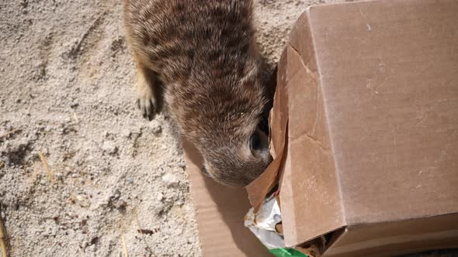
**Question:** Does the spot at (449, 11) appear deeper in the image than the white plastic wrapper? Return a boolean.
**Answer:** False

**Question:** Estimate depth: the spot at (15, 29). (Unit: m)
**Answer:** 0.639

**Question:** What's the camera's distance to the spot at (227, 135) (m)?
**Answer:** 0.541

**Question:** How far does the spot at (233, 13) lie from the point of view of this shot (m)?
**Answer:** 0.561

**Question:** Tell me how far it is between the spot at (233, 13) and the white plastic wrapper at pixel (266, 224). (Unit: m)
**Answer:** 0.186

